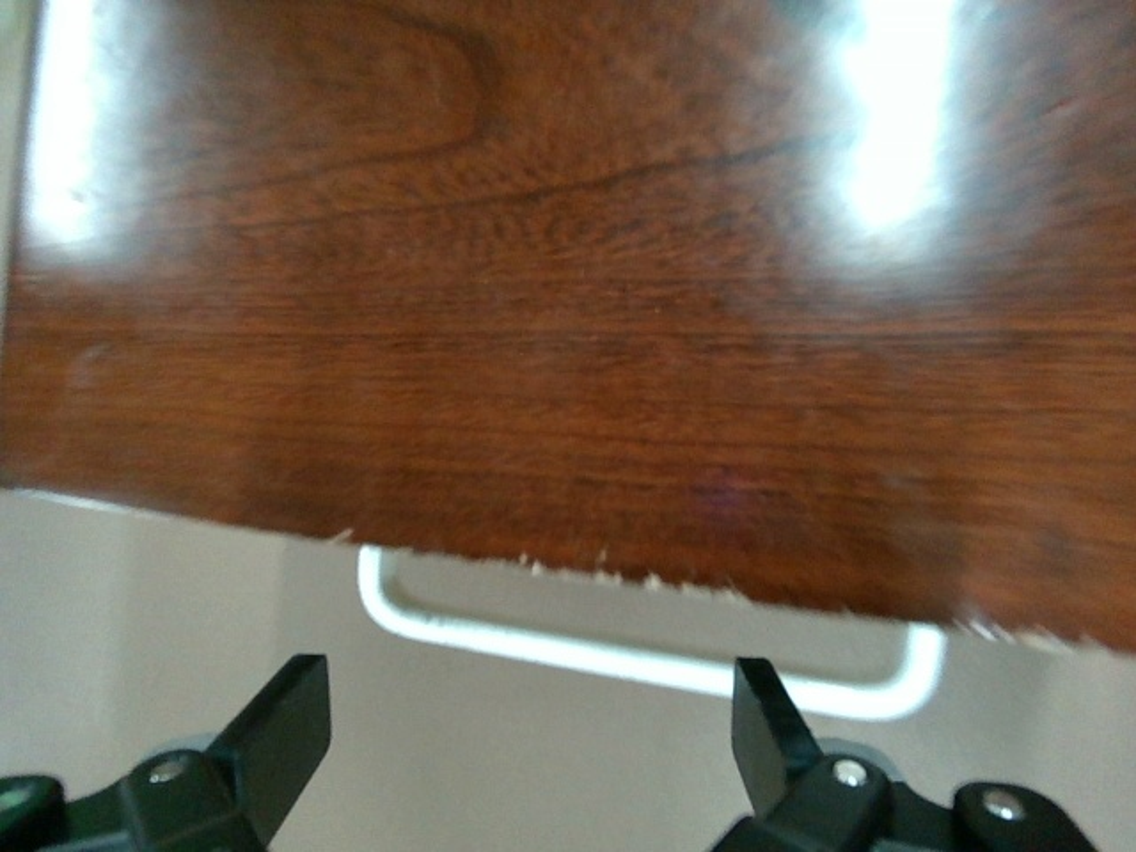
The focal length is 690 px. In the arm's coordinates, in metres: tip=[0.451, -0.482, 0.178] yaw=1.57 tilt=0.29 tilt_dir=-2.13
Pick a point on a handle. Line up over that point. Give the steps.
Handle: pixel (890, 700)
Where the gripper would land: (592, 632)
Gap right in the picture ≈ 0.087 m
Gap up in the picture ≈ -0.008 m
Picture right, in the arm's axes = (cos(yaw), sin(yaw)) = (cos(1.57), sin(1.57)) = (0.001, 1.000)
Picture up, in the arm's axes = (-sin(yaw), cos(yaw)) = (-1.000, 0.001)
Move = gap right × picture right + gap up × picture up = 0.087 × (0.001, 1.000) + (-0.008) × (-1.000, 0.001) = (0.008, 0.087) m
Goal = tip + move = (0.451, -0.482) + (0.008, 0.087) = (0.459, -0.395) m
Distance to move = √(0.008² + 0.087²) = 0.087 m
Lined up to begin with (within 0.02 m)? 0.087 ≥ 0.02, so no
